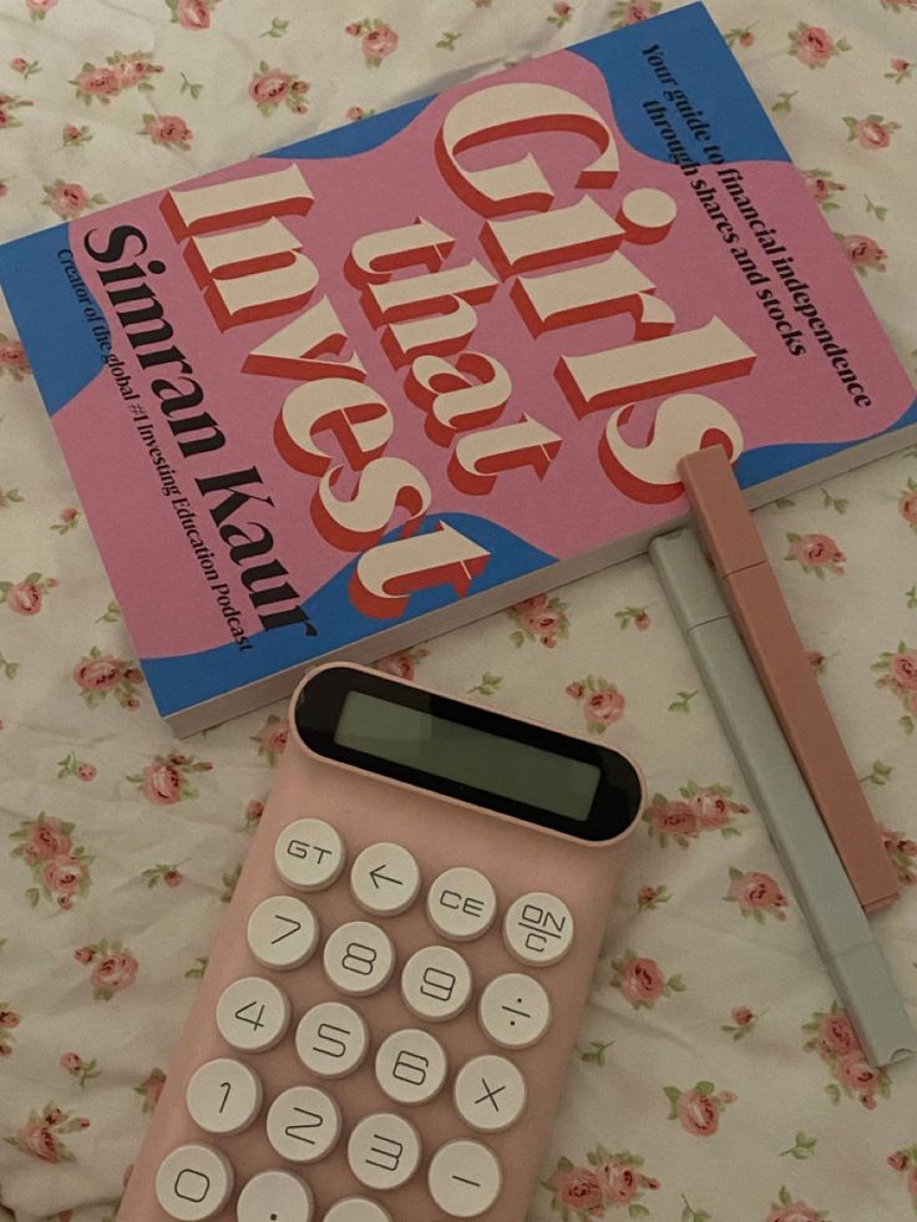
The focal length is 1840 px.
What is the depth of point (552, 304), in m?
0.51
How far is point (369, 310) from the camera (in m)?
0.51
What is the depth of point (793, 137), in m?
0.55
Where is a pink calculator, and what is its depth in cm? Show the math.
Pixel: (395, 968)
Opposite edges: (272, 1218), (515, 718)
Apparent span = sqrt((515 - 272)**2 + (1218 - 718)**2) = 556 px
Physical span ~ 13.4 cm
Depth = focal length * physical span / apparent span = 1840 * 13.4 / 556 = 44.3 cm
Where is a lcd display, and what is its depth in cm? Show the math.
Pixel: (466, 754)
Opposite edges: (342, 716), (593, 796)
Apparent span = sqrt((593 - 342)**2 + (796 - 716)**2) = 263 px
Physical span ~ 6.6 cm
Depth = focal length * physical span / apparent span = 1840 * 6.6 / 263 = 46.2 cm
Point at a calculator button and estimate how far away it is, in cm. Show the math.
Pixel: (490, 1094)
Opposite edges: (486, 1056), (492, 1131)
Apparent span = sqrt((492 - 486)**2 + (1131 - 1056)**2) = 75 px
Physical span ~ 1.8 cm
Depth = focal length * physical span / apparent span = 1840 * 1.8 / 75 = 44.2 cm
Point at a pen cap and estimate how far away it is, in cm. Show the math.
Pixel: (720, 510)
Opposite edges: (698, 450), (744, 567)
Apparent span = sqrt((744 - 698)**2 + (567 - 450)**2) = 126 px
Physical span ~ 3.4 cm
Depth = focal length * physical span / apparent span = 1840 * 3.4 / 126 = 49.7 cm
